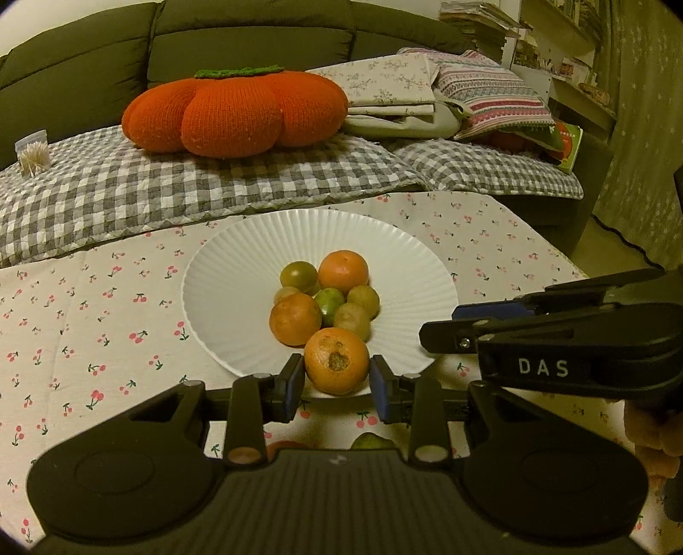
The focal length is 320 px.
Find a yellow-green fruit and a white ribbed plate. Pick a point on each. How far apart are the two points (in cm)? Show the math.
Yellow-green fruit: at (361, 295), depth ≈ 23.9 cm
White ribbed plate: at (231, 282), depth ≈ 24.7 cm
Difference across the image ≈ 10.4 cm
Depth difference = 24.7 - 23.9 = 0.8 cm
Distance = √(difference across the image² + depth difference²) = √(10.4² + 0.8²) = 10.4 cm
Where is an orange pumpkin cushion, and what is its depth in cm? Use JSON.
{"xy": [214, 114], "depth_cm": 31.3}
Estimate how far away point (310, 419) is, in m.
0.191
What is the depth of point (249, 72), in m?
0.377
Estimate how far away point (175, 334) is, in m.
0.228
